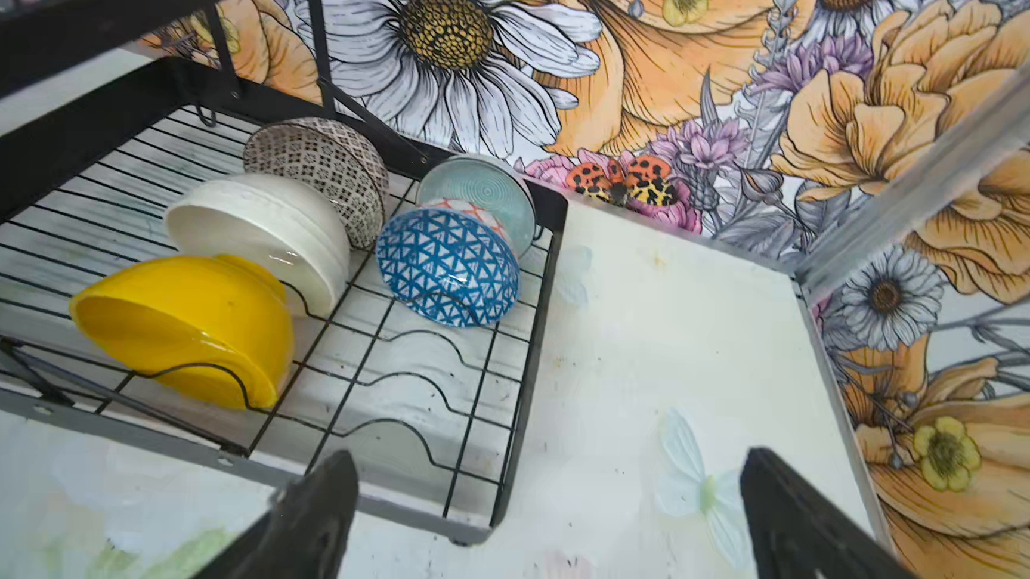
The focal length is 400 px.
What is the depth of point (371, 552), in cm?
25.6
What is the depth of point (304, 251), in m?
0.259
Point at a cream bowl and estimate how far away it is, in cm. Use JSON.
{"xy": [258, 217], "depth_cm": 24.5}
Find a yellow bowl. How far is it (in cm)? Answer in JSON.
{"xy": [175, 312], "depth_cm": 20.5}
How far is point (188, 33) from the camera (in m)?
0.487
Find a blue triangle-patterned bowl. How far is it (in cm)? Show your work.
Pixel: (449, 267)
Opposite edges: (381, 233), (515, 300)
Span in the image = √((515 − 381)² + (300 − 233)²) = 150 px
True span ≈ 11.7 cm
Depth = focal length × true span / span in the image = 400 × 11.7 / 150 = 31.2 cm
